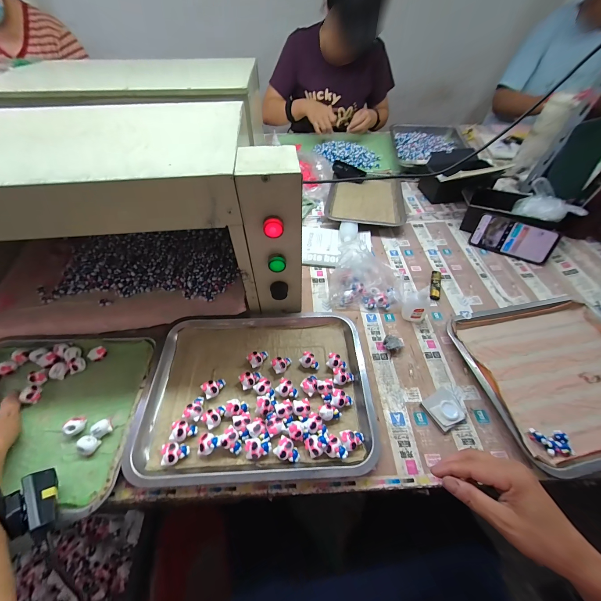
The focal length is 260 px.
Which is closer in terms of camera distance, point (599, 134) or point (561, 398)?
point (561, 398)

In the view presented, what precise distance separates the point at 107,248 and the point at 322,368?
1.707 feet

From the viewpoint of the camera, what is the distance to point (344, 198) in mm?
739

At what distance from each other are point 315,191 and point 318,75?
19.53 inches

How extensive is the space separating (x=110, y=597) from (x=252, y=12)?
87.88 inches

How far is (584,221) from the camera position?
20.22 inches

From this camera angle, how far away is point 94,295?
528 millimetres

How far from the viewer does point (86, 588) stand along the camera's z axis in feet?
1.391

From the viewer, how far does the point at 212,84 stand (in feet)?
1.780

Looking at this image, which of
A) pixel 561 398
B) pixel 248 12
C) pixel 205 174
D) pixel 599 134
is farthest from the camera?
pixel 248 12

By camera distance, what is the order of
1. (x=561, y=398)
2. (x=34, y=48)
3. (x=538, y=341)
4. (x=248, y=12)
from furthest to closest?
1. (x=248, y=12)
2. (x=34, y=48)
3. (x=538, y=341)
4. (x=561, y=398)

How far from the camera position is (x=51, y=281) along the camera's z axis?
549mm

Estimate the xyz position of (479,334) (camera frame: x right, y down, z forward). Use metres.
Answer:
(0.327, 0.061, 0.476)

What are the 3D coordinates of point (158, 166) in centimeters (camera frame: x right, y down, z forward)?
(-17.1, -16.2, 31.5)

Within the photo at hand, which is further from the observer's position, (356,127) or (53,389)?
(356,127)

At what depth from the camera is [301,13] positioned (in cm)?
132.3

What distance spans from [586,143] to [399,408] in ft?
2.365

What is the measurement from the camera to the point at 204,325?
1.609ft

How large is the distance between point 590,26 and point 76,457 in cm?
147.3

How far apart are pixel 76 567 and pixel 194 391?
37.5 centimetres

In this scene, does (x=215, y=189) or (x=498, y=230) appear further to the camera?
(x=498, y=230)

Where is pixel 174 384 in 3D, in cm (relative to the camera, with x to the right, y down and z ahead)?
(-20.5, 13.6, 42.5)

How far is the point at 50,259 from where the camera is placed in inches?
22.75
